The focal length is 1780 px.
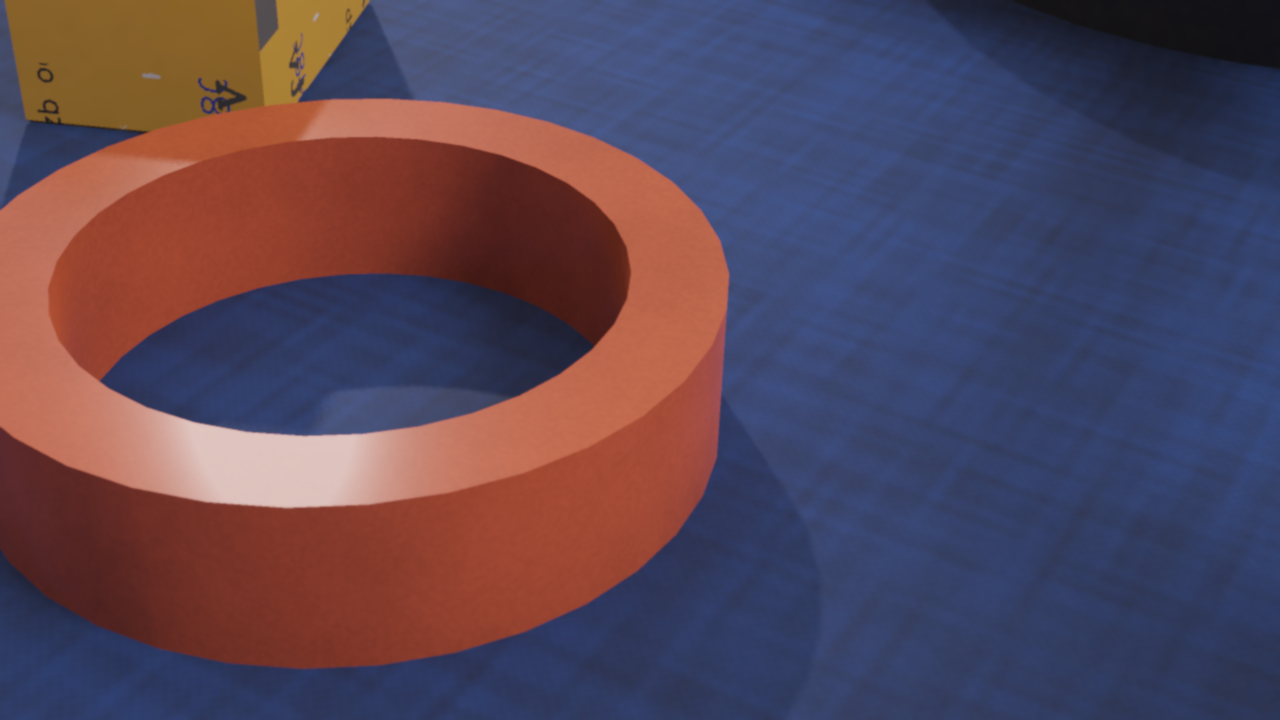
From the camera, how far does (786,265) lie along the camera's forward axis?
28.7 cm

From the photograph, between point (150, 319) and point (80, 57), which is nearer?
point (150, 319)

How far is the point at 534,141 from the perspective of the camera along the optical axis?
0.879 feet

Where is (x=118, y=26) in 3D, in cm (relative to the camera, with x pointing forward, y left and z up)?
(30.7, 9.0, 5.8)

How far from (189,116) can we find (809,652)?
163 mm

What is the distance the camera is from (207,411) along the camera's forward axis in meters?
0.249

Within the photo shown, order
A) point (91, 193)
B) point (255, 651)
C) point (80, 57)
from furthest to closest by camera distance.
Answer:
point (80, 57)
point (91, 193)
point (255, 651)

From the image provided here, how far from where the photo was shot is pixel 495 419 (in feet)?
0.684

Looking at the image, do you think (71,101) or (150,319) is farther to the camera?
(71,101)

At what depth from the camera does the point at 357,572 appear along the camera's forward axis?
200 mm

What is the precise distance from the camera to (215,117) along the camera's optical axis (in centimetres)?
27.1

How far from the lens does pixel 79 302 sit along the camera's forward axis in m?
0.244

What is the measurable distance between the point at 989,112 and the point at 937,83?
0.048 ft

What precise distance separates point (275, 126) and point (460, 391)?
52 millimetres

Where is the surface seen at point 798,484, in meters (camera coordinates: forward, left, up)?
(0.239, -0.021, -0.017)

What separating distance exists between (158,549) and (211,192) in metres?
0.079

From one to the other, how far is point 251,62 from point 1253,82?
0.193 metres

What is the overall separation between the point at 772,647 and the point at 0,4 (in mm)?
237

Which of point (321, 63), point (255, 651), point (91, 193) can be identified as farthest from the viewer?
point (321, 63)

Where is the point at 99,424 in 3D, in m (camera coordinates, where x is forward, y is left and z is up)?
(0.205, 0.062, -0.007)

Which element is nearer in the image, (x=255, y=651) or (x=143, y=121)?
(x=255, y=651)

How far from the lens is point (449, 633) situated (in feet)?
0.683

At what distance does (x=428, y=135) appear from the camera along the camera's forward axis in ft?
0.881
